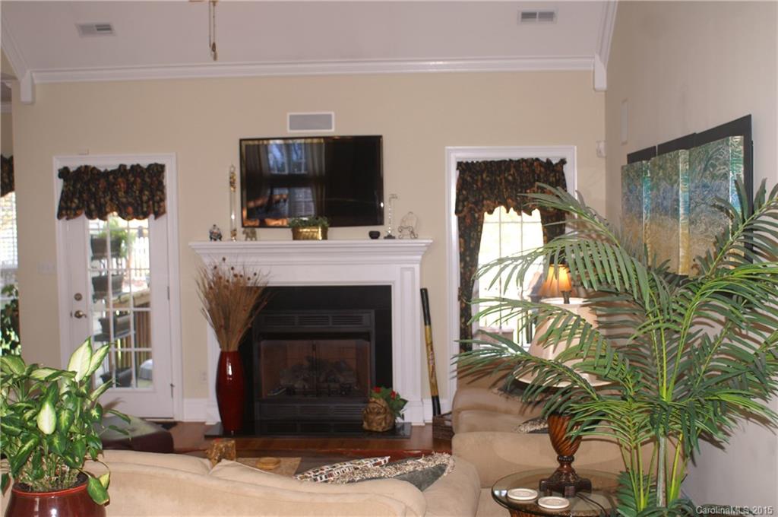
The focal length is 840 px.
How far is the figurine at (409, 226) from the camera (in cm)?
650.7
